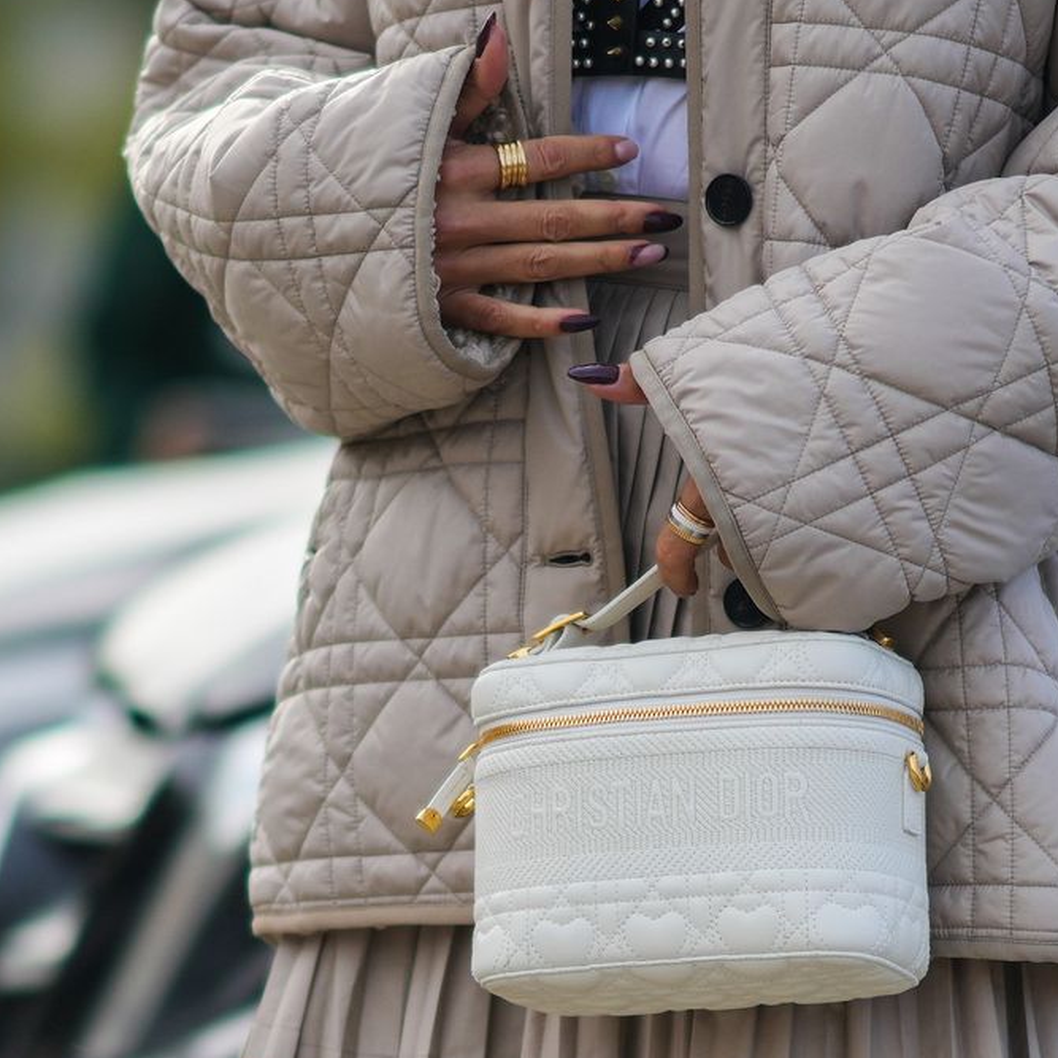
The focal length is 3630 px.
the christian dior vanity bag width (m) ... 0.2
